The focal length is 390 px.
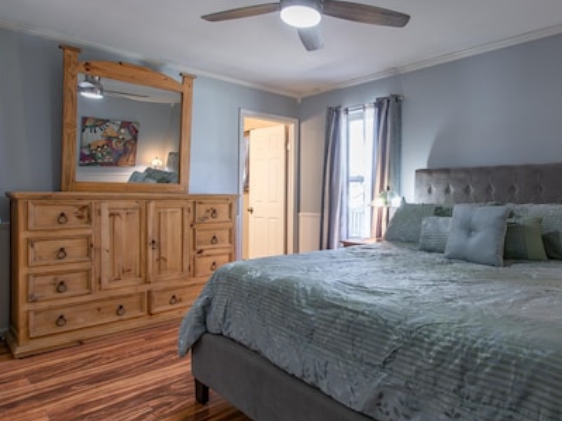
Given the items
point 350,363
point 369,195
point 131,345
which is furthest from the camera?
point 369,195

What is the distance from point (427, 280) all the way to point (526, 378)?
805 mm

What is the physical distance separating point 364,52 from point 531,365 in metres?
3.25

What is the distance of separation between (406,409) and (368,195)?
329 cm

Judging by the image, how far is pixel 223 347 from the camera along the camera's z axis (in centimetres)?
206

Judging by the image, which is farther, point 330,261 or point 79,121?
point 79,121

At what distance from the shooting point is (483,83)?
10.5 feet

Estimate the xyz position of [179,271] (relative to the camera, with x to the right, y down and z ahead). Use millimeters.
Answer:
(-885, 549, 3826)

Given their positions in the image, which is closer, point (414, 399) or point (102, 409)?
point (414, 399)

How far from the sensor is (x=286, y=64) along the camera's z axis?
4.02 meters

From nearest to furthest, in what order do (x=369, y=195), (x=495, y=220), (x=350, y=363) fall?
(x=350, y=363), (x=495, y=220), (x=369, y=195)

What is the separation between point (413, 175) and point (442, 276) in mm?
2172

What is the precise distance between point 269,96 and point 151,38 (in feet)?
5.50

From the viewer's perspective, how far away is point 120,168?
3.83m

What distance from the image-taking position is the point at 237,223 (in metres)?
4.38

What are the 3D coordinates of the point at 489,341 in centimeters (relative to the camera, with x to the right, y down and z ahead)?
(59, 37, 103)

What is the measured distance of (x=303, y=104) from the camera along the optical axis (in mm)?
5160

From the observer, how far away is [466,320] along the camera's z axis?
1.16 meters

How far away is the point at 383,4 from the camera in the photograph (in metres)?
2.62

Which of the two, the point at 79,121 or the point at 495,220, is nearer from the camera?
the point at 495,220

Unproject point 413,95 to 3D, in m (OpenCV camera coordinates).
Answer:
(1.36, -1.18, 3.79)

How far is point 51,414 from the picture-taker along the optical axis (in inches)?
90.8

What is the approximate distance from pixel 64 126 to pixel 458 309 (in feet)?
11.3
